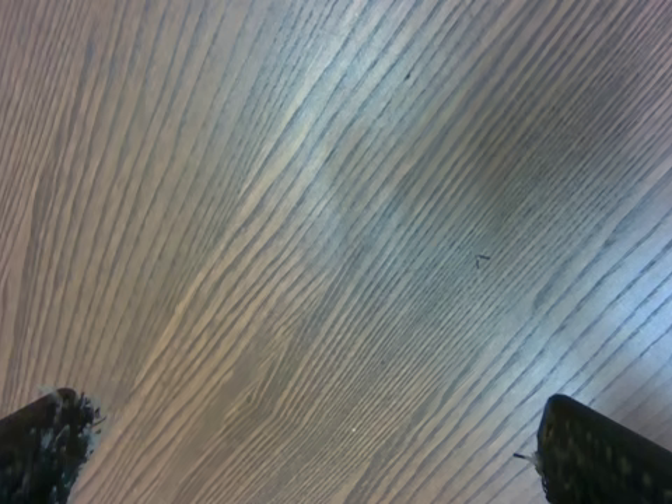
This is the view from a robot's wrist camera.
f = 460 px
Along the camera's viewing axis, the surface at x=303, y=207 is 26.1cm out.
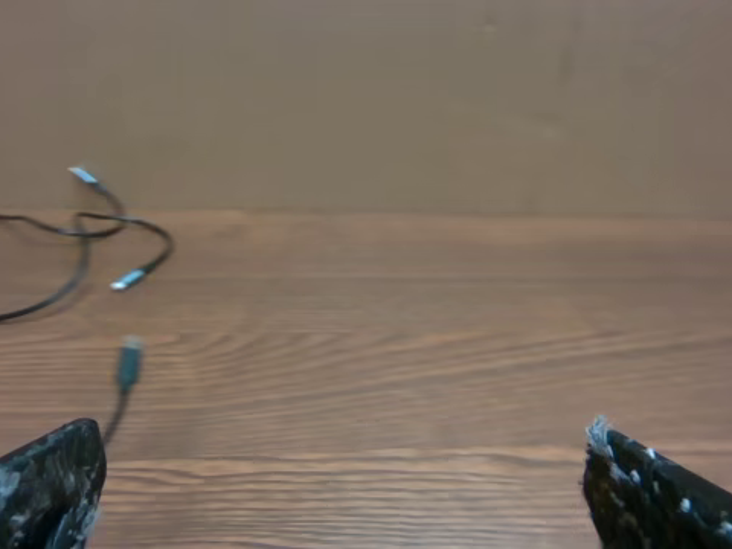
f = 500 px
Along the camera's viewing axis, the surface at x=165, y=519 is 25.6cm out.
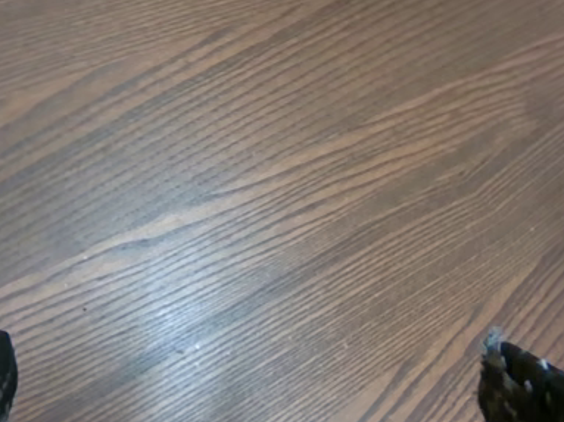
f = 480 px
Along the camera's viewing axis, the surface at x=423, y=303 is 35.1cm out.
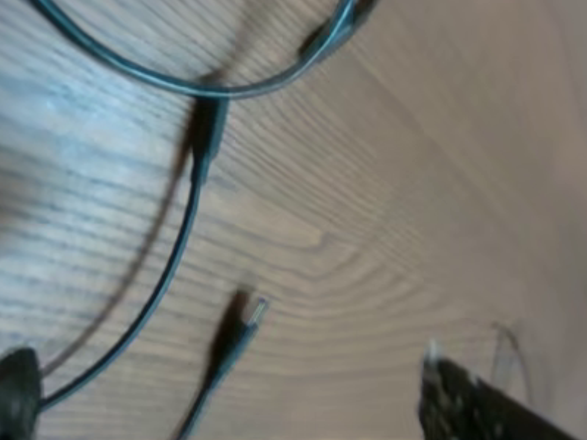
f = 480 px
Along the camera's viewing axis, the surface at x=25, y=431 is 8.5cm out.
